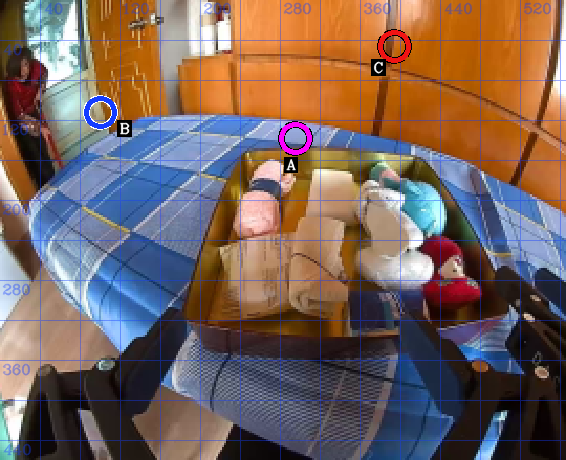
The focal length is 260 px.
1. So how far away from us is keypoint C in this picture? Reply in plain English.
Somewhere near 16 in.
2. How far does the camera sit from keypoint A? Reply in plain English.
About 20 in from the camera.
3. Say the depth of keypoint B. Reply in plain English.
That's 98 in.
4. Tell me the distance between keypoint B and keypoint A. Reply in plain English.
Approximately 135 in.
